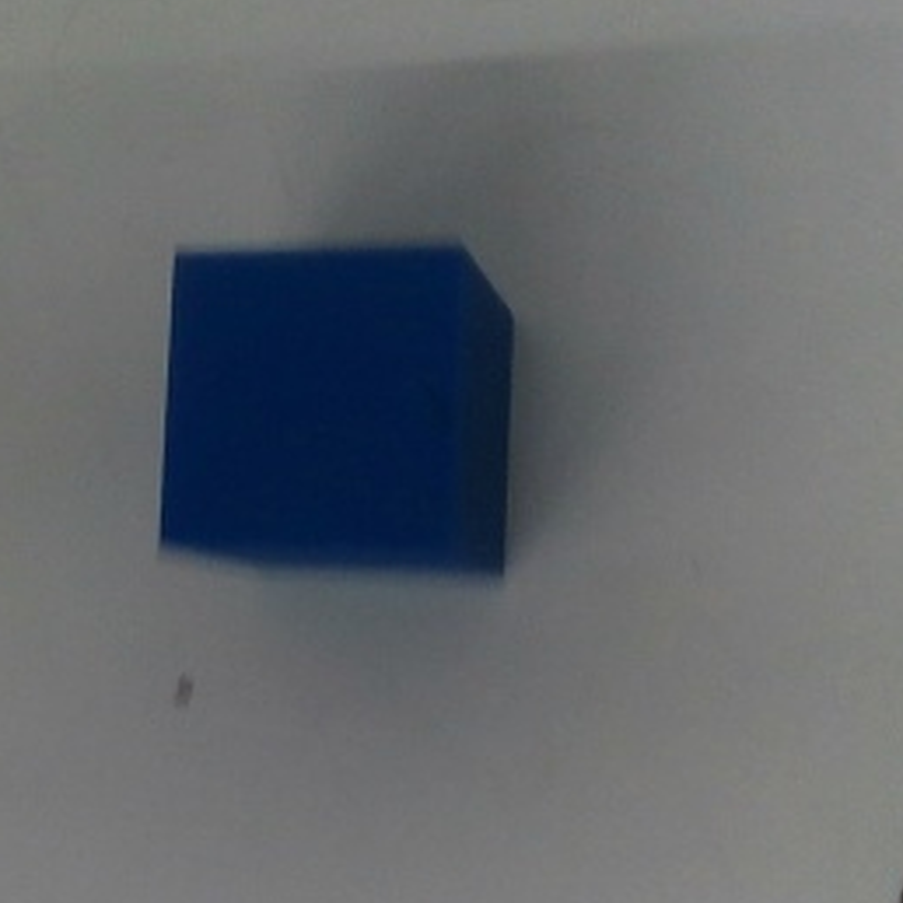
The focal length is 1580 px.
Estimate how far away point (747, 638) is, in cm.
28.2
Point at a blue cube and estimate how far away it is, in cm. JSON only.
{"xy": [337, 341], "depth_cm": 25.4}
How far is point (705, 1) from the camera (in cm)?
29.6
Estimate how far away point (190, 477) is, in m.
0.261
